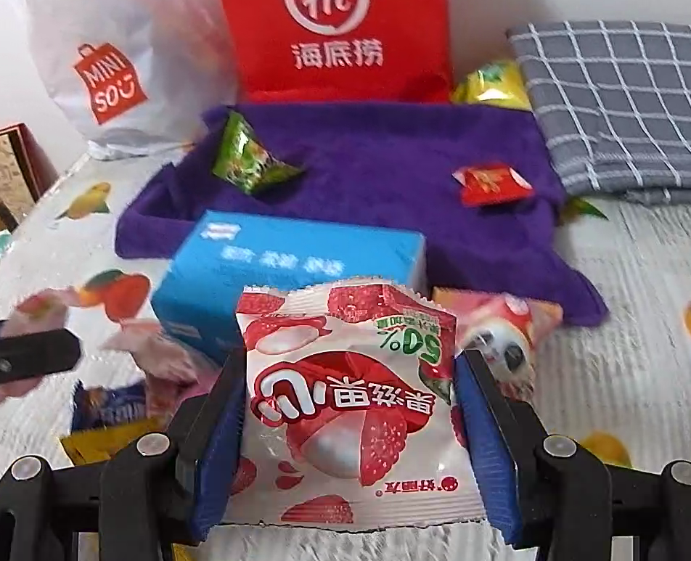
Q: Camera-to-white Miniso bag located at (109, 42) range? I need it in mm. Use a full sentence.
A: From the viewpoint of this photo, the white Miniso bag located at (109, 42) is 384 mm away.
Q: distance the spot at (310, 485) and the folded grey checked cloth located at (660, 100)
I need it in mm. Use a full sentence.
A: Measured point to point, the spot at (310, 485) and the folded grey checked cloth located at (660, 100) are 487 mm apart.
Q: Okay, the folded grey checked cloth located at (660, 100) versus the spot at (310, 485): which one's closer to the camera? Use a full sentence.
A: Depth-wise, of the folded grey checked cloth located at (660, 100) and the spot at (310, 485), the nearer is the spot at (310, 485).
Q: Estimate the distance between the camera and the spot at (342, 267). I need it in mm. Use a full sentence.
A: From where the picture was taken, the spot at (342, 267) is about 249 mm away.
